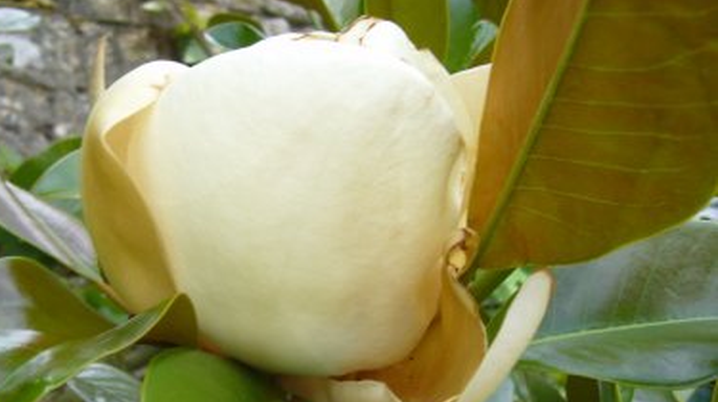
depth from camera for the glossy green leaf at 6,351 From where the picture was taken, the glossy green leaf at 6,351 is about 542mm away.
the magnolia flower at 309,219 further than 300mm from cam yes
From the camera, how far is the spot at 359,368? Measured from the camera, the spot at 359,368 is 538mm away.
Is the spot at 393,171 less than 400mm away from where the picture was taken? no
Could you check if the spot at 194,337 is closer to the camera than 380mm? no
How far would I have to move to get from the magnolia flower at 309,219 to the glossy green leaf at 6,351 in a straight line? The distance of the magnolia flower at 309,219 from the glossy green leaf at 6,351 is about 119mm.
For this image, determine the depth of the spot at 380,217. The estimated depth of the spot at 380,217 from the camera is 500mm.
